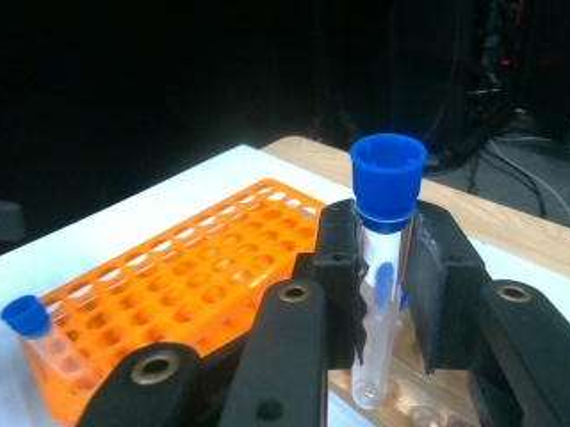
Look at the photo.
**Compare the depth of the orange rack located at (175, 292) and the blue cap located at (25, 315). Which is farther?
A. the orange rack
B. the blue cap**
A

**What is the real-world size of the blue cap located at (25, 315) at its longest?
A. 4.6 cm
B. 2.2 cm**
B

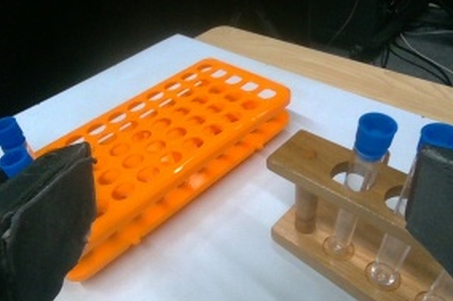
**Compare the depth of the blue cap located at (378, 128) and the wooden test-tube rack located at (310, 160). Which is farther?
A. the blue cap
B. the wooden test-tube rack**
B

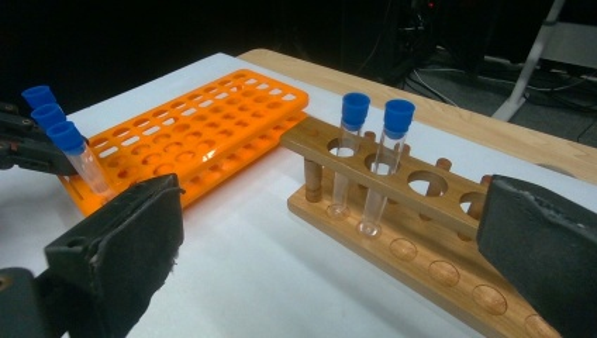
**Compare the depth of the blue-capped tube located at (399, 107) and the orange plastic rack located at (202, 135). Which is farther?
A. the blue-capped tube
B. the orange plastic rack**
B

